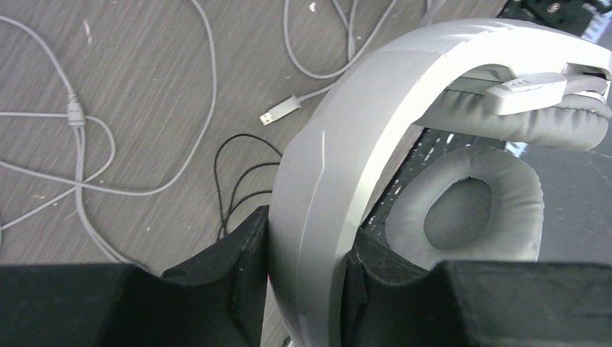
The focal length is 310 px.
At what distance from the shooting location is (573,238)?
0.440 m

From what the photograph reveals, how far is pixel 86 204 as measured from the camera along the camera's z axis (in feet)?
1.143

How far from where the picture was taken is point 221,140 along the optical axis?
1.176 ft

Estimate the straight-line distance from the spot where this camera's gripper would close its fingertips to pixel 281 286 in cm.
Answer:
4.4

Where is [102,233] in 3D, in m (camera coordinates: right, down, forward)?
(-0.233, 0.066, 0.355)

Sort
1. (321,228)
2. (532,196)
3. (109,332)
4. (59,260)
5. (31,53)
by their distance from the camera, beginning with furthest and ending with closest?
(59,260) > (31,53) > (532,196) > (321,228) > (109,332)

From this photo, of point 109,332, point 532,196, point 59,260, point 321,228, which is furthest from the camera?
point 59,260

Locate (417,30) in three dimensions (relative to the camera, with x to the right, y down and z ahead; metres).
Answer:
(0.044, -0.057, 0.122)

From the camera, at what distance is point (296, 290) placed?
105 mm

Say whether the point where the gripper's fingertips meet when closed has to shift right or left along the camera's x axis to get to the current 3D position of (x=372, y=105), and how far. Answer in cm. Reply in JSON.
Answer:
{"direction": "right", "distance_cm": 2.3}

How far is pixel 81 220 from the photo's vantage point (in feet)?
1.148

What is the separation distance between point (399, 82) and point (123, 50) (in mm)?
341

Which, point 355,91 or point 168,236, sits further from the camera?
point 168,236

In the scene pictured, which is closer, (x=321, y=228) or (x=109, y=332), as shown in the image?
(x=109, y=332)

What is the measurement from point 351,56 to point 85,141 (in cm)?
31.2

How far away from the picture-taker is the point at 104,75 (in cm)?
33.2

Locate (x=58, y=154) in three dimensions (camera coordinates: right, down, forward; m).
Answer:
(-0.271, -0.023, 0.337)

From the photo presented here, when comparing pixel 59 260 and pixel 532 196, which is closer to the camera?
pixel 532 196

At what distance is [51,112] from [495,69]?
16.00 inches

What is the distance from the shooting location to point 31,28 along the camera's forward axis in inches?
12.50

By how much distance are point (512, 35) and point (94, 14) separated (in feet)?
1.256

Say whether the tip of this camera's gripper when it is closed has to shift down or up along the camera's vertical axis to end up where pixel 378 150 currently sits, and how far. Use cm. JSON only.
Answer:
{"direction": "up", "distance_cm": 2.5}

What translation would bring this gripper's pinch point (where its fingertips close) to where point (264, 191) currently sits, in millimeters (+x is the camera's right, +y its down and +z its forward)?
(-47, 1, 223)

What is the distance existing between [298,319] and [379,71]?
0.296 feet

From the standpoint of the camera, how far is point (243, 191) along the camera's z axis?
0.370 meters

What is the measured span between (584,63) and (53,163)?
1.461ft

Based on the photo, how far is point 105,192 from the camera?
349mm
